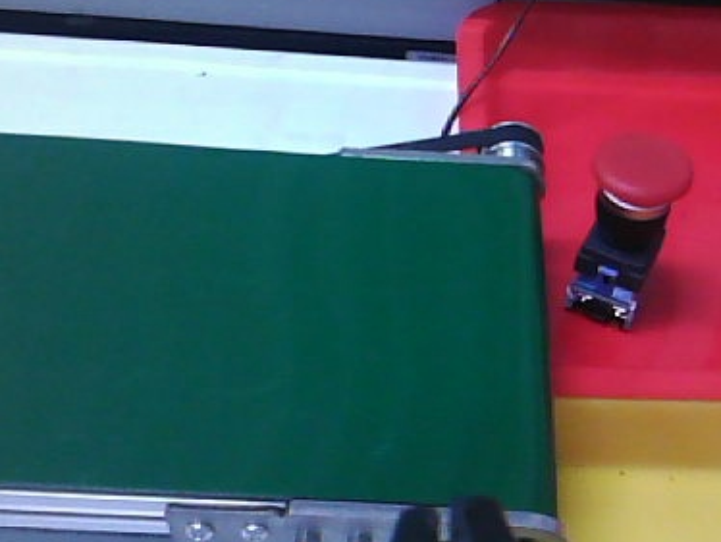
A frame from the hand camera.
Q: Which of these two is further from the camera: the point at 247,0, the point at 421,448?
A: the point at 247,0
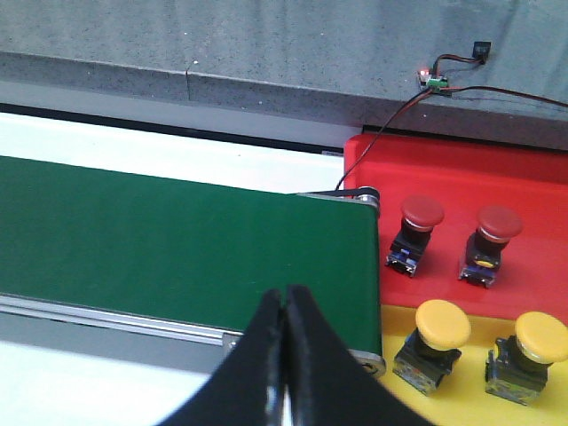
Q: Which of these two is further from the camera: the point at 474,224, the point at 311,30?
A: the point at 311,30
